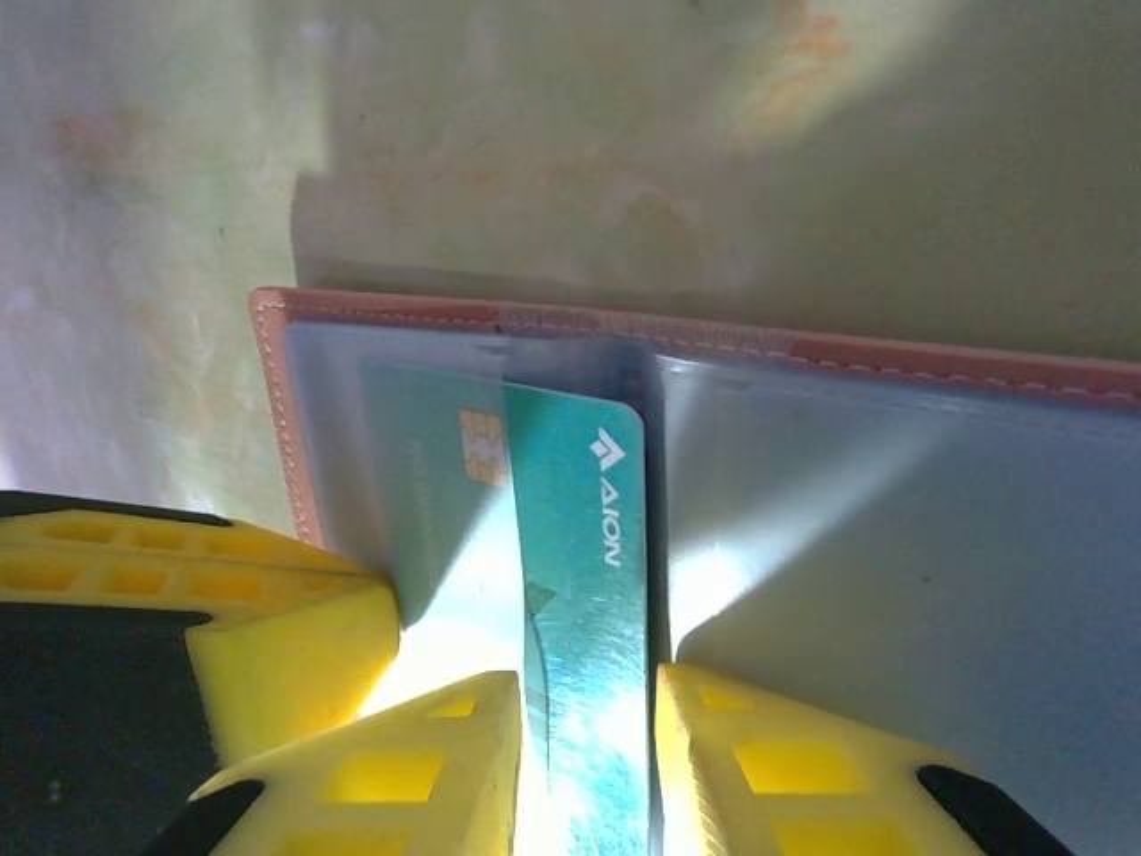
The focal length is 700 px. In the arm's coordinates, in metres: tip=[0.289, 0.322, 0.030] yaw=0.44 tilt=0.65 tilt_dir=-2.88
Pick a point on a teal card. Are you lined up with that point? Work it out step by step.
Teal card: pixel (580, 589)
Where the gripper would land if lowered vertically: (617, 673)
Offset right in the picture ≈ -0.006 m
Offset up in the picture ≈ 0.011 m
Picture right, in the arm's axes = (cos(yaw), sin(yaw)) = (cos(0.44), sin(0.44)) = (0.905, 0.426)
Picture up, in the arm's axes = (-sin(yaw), cos(yaw)) = (-0.426, 0.905)
Move = offset right * picture right + offset up * picture up = -0.006 * (0.905, 0.426) + 0.011 * (-0.426, 0.905) = (-0.010, 0.007) m
Target = tip + move = (0.289, 0.322) + (-0.010, 0.007) = (0.279, 0.329) m
Length of the move = sqrt((-0.010)^2 + 0.007^2) = 0.012 m
Lined up (within 0.02 m)? 0.012 < 0.02, so yes
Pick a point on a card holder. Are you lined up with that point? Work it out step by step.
Card holder: pixel (892, 535)
Where the gripper would land if lowered vertically: (617, 673)
Offset right in the picture ≈ 0.032 m
Offset up in the picture ≈ 0.028 m
Picture right, in the arm's axes = (cos(yaw), sin(yaw)) = (cos(0.44), sin(0.44)) = (0.905, 0.426)
Picture up, in the arm's axes = (-sin(yaw), cos(yaw)) = (-0.426, 0.905)
Move = offset right * picture right + offset up * picture up = 0.032 * (0.905, 0.426) + 0.028 * (-0.426, 0.905) = (0.017, 0.039) m
Target = tip + move = (0.289, 0.322) + (0.017, 0.039) = (0.306, 0.361) m
Length of the move = sqrt(0.017^2 + 0.039^2) = 0.043 m
Lined up (within 0.02 m)? 0.043 >= 0.02, so no
